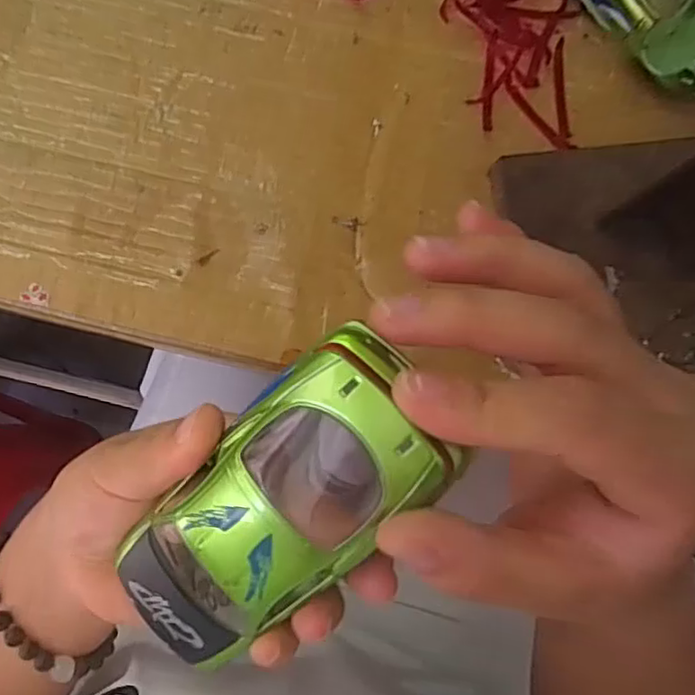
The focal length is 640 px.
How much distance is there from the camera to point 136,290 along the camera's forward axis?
0.268 meters

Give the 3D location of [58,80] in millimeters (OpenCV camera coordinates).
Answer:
(-133, -121, 275)

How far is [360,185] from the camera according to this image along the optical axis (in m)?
0.298

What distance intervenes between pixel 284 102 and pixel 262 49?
27mm

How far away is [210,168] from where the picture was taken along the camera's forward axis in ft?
0.927

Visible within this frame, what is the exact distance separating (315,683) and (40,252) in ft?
0.730

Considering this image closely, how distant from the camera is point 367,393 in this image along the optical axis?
6.09 inches

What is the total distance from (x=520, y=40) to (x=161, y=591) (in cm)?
28.4

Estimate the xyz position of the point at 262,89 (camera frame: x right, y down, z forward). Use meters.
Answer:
(-0.042, -0.116, 0.293)

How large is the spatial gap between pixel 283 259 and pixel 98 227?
0.272 ft

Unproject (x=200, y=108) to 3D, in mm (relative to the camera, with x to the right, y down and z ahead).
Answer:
(-69, -107, 286)

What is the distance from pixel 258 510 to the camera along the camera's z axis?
0.522ft

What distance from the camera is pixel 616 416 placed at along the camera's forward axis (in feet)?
0.489

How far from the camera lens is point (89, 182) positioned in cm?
26.9

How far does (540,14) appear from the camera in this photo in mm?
325

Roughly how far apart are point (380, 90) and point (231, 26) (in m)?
0.075

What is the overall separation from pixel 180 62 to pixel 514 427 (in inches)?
9.12

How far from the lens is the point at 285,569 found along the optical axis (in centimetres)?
16.1
